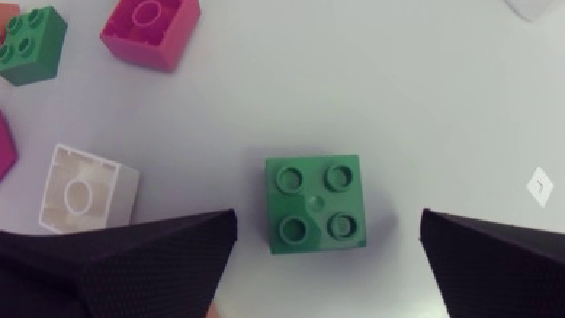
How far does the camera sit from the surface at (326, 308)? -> 117 mm
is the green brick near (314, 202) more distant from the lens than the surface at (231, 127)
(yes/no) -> no
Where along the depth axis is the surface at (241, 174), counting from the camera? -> 127 mm
